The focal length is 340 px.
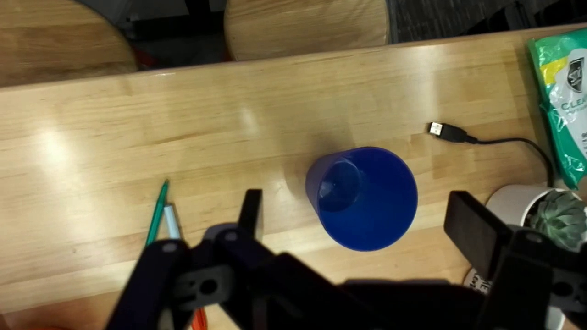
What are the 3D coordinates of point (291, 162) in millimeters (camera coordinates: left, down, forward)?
(2, -3, 344)

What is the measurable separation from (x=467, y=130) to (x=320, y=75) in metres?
0.17

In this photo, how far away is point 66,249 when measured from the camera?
315mm

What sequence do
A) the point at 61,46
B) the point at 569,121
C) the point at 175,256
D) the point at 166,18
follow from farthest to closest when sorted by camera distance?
1. the point at 166,18
2. the point at 61,46
3. the point at 569,121
4. the point at 175,256

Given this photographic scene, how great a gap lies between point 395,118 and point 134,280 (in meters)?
0.32

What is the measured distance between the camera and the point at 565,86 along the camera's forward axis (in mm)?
356

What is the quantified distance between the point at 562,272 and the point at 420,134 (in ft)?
0.87

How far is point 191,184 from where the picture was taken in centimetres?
33.0

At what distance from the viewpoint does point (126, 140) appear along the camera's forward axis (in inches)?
12.55

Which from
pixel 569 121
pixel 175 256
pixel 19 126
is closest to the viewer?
pixel 175 256

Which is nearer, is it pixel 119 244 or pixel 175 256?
pixel 175 256

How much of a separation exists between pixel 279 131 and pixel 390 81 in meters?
0.13

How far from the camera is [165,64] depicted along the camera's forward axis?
4.045 feet

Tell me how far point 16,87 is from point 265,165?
0.775 ft

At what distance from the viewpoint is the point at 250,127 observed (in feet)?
1.10

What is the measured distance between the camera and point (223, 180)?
0.33 m

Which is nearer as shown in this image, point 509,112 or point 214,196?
point 214,196

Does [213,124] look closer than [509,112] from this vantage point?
Yes

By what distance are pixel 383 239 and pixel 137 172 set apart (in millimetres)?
233

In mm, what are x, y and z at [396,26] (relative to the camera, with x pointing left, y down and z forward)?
(-415, -562, 1360)

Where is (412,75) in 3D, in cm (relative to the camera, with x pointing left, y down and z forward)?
(-12.6, -9.5, 35.7)

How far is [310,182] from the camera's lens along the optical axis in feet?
1.01

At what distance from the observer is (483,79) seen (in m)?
0.37
